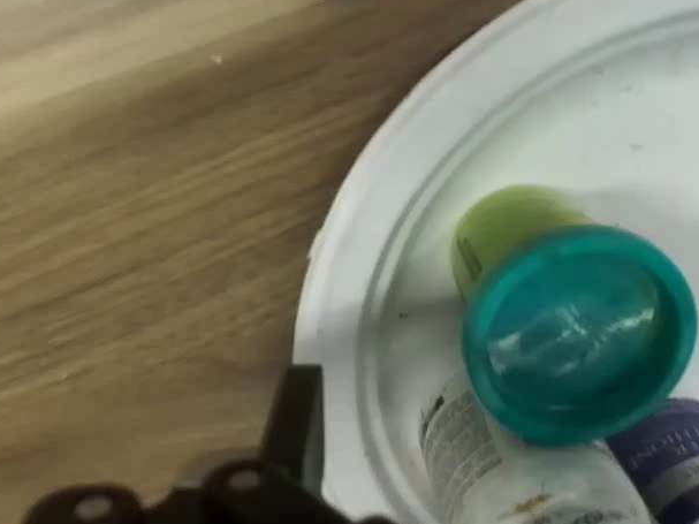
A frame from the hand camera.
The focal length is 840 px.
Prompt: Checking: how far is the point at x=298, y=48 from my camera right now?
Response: 206 mm

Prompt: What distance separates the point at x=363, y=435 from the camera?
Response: 229 mm

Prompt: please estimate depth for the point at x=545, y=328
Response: 178 mm

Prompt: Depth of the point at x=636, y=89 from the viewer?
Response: 212 mm

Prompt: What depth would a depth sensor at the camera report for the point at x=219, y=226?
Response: 222 mm

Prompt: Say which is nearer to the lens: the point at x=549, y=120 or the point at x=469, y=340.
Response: the point at x=469, y=340

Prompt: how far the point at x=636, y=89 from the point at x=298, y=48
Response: 85 mm

